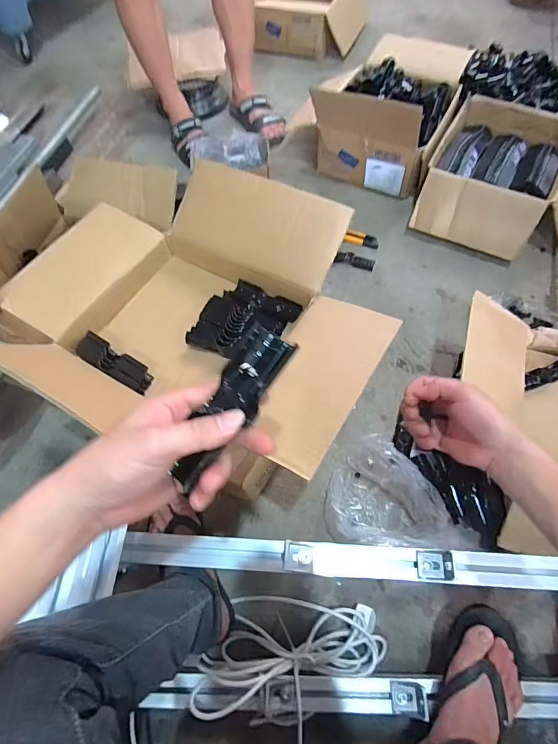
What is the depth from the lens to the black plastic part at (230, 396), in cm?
29.9
